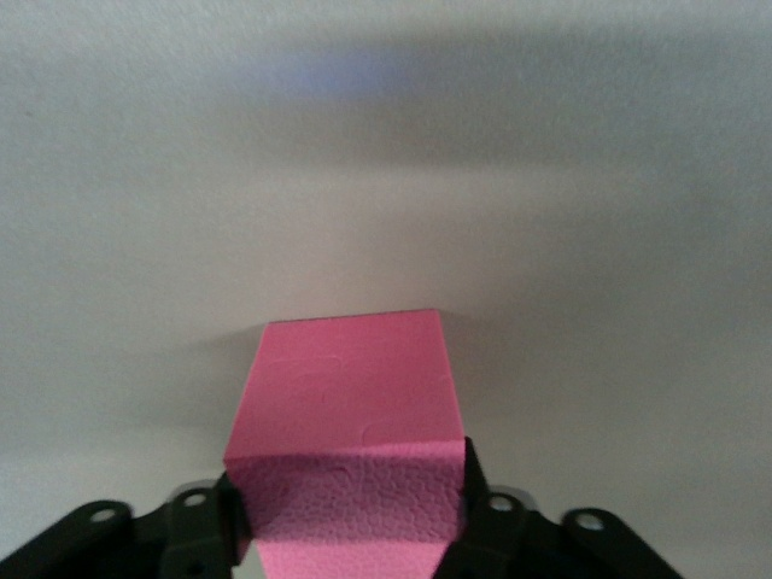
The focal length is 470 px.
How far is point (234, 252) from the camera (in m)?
0.148
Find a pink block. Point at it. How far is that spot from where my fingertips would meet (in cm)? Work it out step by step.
Where the fingertips would meet: at (360, 471), depth ≈ 16.4 cm
Pink block: at (344, 455), depth ≈ 11.7 cm
Forward = object depth − fingertip depth = 11.7 − 16.4 = -4.7 cm
Right of the fingertips ≈ -0.1 cm
Down from the fingertips ≈ -2.2 cm
Total distance = √(forward² + right² + down²) = √((-4.7)² + (-0.1)² + (-2.2)²) = 5.2 cm
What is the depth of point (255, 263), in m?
0.150
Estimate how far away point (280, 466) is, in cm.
11.8
